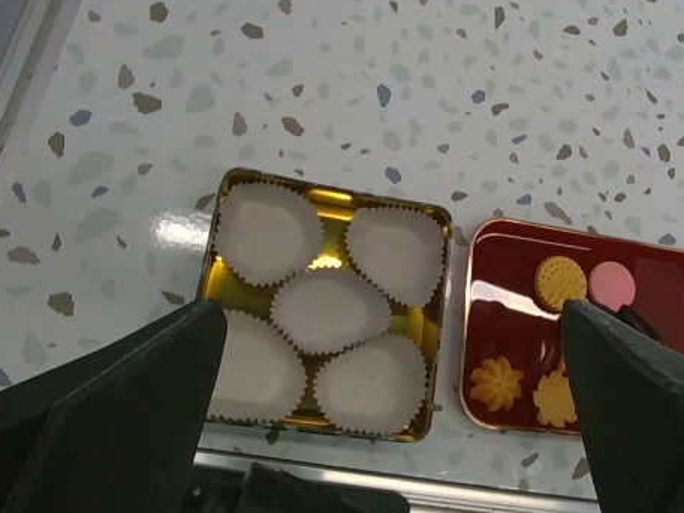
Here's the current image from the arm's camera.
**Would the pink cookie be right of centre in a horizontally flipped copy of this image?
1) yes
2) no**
2

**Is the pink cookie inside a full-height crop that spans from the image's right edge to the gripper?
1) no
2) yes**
2

